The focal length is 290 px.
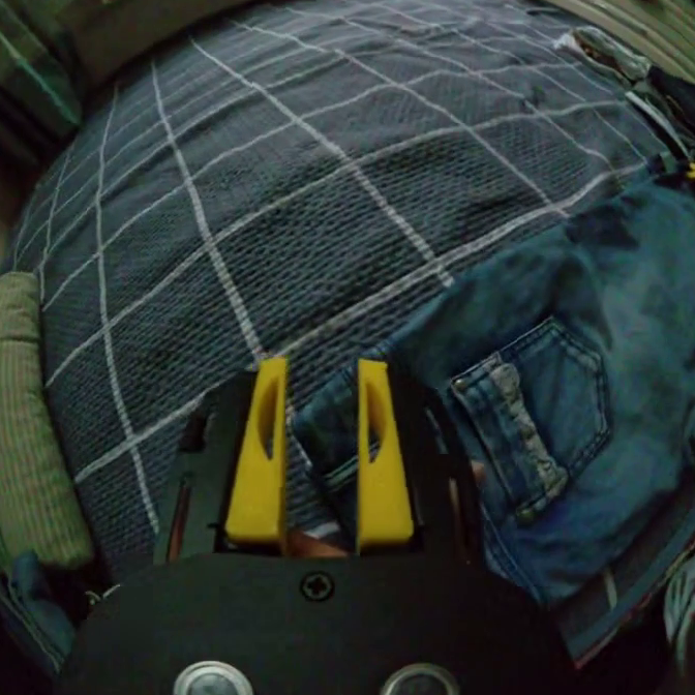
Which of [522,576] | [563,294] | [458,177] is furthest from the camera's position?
[458,177]

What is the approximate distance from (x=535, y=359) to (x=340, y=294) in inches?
9.38

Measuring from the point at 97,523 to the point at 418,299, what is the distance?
0.59 m

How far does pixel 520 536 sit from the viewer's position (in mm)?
230

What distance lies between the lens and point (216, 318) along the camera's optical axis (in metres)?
0.37

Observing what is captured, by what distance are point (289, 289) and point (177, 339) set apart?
17.8 centimetres

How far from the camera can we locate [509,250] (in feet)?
1.00

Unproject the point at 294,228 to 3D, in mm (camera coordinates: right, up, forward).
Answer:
(-74, 173, 399)

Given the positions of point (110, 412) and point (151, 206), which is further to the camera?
point (151, 206)

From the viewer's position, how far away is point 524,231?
362mm

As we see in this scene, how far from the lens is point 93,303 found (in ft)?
1.39

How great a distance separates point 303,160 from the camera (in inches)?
17.08

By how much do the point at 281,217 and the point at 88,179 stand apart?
79.7 centimetres

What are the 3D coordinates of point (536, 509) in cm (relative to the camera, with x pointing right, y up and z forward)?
(20.0, -16.2, 24.0)

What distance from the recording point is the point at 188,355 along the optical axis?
363mm

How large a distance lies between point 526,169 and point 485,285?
0.993 feet

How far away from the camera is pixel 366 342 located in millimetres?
338

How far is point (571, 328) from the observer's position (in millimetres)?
293

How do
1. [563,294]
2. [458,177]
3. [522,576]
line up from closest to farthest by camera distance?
[522,576] → [563,294] → [458,177]

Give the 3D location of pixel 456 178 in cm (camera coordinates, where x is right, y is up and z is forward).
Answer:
(17.2, 26.1, 39.8)

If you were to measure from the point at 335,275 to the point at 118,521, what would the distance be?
0.48 metres

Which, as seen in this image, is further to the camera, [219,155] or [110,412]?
[219,155]

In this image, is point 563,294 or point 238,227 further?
point 238,227
